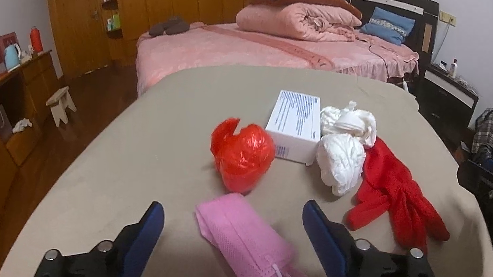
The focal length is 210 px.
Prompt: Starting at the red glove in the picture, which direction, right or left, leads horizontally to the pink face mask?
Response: Left.

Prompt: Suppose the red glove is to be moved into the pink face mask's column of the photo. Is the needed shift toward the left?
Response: Yes.

